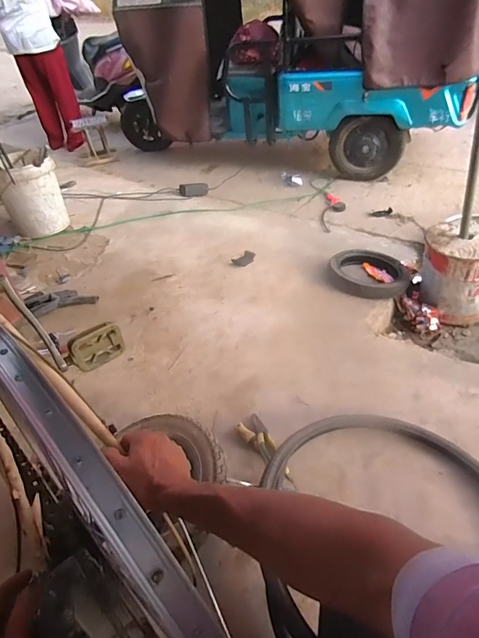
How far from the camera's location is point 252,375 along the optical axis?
1262 millimetres

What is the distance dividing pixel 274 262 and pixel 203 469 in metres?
1.219

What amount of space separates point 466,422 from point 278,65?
233.0 centimetres

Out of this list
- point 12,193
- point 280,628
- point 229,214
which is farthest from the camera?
point 229,214

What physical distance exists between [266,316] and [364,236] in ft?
3.411

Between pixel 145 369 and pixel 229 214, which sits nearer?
pixel 145 369

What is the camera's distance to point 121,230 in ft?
7.009

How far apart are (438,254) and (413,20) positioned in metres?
1.380

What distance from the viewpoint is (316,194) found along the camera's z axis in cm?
262.1

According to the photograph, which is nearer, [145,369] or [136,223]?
[145,369]

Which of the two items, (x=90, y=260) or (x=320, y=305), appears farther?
(x=90, y=260)

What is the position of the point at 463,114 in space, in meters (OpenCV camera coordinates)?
(1.293, -1.177, 2.290)

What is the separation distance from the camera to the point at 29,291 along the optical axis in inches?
68.19

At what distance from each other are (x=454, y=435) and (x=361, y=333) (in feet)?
1.449

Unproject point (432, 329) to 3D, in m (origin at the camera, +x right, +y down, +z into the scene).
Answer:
(0.789, 0.043, 1.622)

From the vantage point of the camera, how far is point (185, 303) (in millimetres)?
1600

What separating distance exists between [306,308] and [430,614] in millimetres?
1282

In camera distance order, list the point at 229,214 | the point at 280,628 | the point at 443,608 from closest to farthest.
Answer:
the point at 443,608, the point at 280,628, the point at 229,214

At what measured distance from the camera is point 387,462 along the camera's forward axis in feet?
3.296

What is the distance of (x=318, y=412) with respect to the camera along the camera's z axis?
1162 mm

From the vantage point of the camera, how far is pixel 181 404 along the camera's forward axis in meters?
1.210

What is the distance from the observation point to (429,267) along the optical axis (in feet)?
5.283

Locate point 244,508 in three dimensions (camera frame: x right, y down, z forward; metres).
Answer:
(0.005, 0.185, 0.389)
